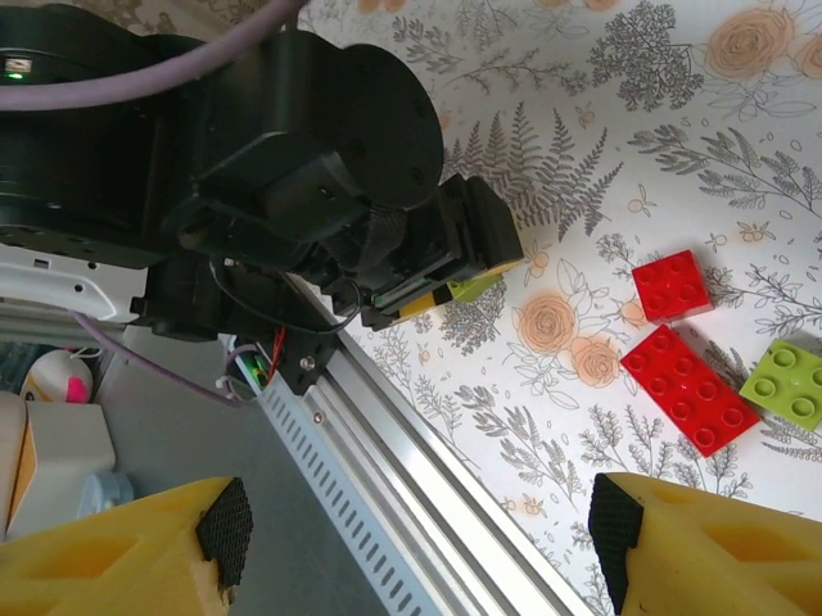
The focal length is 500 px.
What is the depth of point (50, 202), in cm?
15.5
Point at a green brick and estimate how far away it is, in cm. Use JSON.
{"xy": [786, 379], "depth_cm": 22.8}
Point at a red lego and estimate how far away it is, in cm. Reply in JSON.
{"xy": [712, 416], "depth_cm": 24.4}
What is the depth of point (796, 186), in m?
0.253
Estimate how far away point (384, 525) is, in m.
0.385
